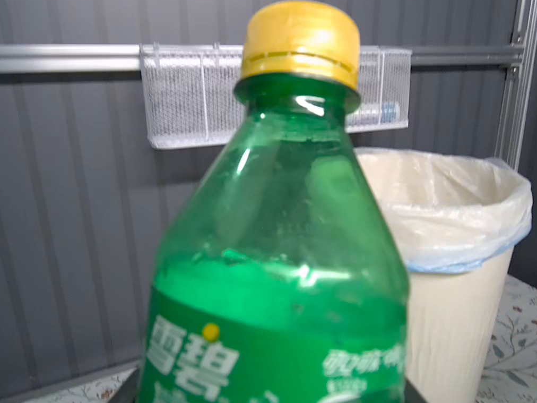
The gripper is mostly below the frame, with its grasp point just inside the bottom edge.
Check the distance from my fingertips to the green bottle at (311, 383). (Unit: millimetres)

40

